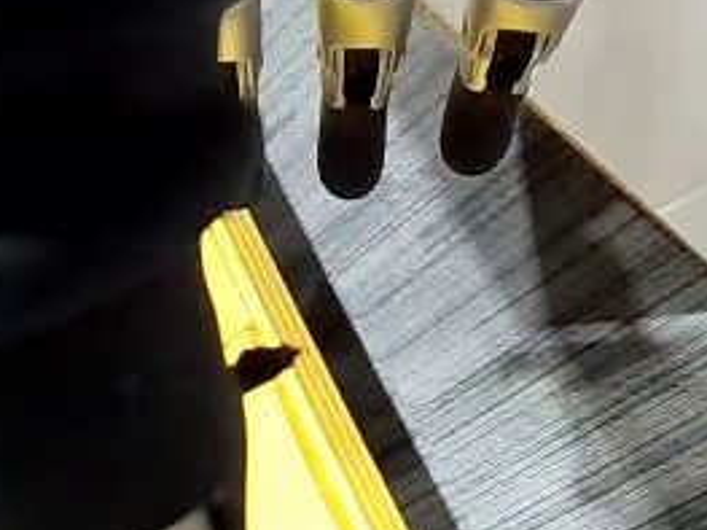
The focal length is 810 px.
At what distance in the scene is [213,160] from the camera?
67mm

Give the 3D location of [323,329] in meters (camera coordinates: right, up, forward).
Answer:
(-0.028, -0.057, 0.704)

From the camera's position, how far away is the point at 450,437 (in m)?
0.64

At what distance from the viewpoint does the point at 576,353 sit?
0.59m

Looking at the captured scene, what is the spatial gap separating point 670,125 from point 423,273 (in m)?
0.45

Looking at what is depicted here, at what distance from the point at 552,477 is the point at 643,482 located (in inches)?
2.49

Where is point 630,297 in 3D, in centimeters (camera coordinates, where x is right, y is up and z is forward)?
(19.2, -2.4, 57.9)

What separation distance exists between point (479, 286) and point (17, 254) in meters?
0.59

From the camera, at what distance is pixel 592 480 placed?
1.916 feet

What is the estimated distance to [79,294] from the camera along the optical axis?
6.0 centimetres

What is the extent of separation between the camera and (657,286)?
0.57 metres

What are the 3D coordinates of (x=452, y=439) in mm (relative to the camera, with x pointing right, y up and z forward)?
(77, -139, 639)

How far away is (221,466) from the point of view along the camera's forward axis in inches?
3.09

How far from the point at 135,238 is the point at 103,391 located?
0.043ft

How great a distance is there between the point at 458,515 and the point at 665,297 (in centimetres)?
22.8

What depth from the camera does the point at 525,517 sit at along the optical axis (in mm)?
607

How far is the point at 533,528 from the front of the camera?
603 mm
